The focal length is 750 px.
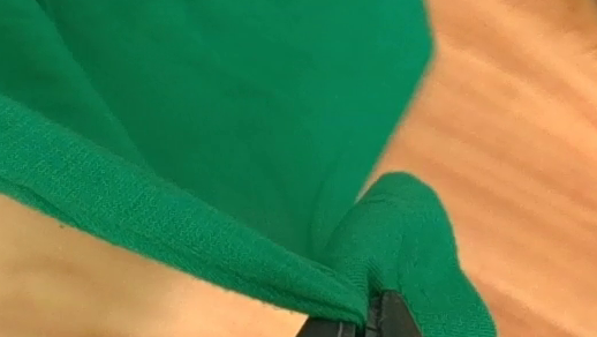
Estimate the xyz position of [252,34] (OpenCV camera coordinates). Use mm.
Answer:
(-21, -64, 365)

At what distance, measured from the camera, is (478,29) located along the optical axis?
16.08 inches

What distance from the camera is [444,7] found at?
40.3cm

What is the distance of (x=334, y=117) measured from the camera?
374 millimetres

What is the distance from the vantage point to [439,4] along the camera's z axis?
0.403 metres

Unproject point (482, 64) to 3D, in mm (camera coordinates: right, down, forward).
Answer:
(103, -57, 409)

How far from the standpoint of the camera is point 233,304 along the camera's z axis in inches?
14.41

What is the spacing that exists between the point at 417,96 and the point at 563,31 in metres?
0.101

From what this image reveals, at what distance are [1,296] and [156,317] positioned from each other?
68 mm

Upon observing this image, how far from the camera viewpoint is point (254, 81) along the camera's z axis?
1.194 ft

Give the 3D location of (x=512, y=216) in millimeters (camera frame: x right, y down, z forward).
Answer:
(121, 27, 409)

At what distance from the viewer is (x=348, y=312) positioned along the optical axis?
127 mm

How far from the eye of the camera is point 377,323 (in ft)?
0.383

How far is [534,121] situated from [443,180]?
0.219 ft

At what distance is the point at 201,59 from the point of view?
357mm
